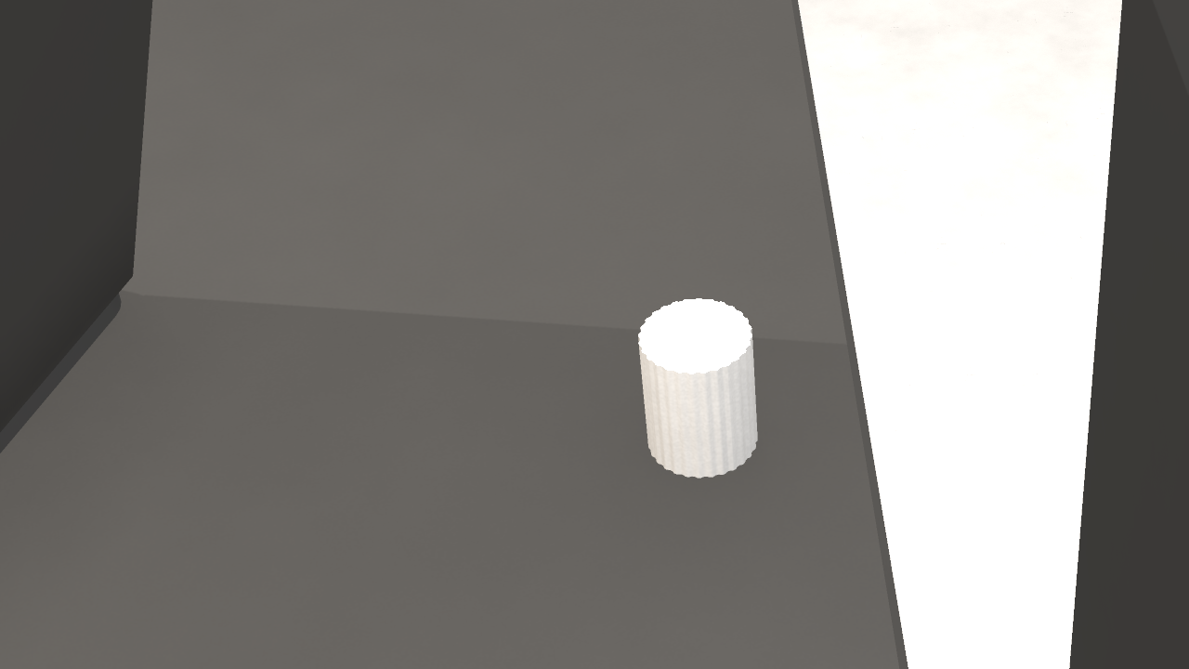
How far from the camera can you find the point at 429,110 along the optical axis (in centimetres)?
61.3

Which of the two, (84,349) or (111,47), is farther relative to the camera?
(84,349)

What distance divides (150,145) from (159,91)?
0.03 m

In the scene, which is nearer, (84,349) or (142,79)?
(142,79)

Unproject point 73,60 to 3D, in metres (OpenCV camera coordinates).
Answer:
(-0.106, -0.056, 0.469)

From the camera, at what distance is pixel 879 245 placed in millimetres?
1932

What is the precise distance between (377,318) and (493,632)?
0.348 feet

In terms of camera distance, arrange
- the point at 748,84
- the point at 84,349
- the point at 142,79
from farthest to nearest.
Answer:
the point at 748,84 > the point at 84,349 > the point at 142,79

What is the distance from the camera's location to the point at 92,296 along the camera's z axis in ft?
1.76

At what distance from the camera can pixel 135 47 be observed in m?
0.50

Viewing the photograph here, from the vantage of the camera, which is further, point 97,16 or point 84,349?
point 84,349

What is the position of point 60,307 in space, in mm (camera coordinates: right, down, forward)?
(-121, -6, 522)

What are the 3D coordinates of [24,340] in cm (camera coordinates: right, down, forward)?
(-12.6, 0.1, 50.9)

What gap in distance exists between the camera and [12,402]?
51.9 centimetres

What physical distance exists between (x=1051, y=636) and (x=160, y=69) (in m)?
1.09

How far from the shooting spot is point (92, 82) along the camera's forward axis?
0.48 metres

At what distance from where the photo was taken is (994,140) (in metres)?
2.03

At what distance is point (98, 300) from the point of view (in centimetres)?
54.3

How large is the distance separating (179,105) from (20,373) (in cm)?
13.1

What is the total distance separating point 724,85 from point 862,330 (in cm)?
125.7

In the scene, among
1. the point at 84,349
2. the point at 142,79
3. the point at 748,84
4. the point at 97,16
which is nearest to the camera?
the point at 97,16

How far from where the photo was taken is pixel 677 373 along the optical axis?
1.581ft

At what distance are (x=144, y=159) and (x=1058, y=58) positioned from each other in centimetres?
161.3
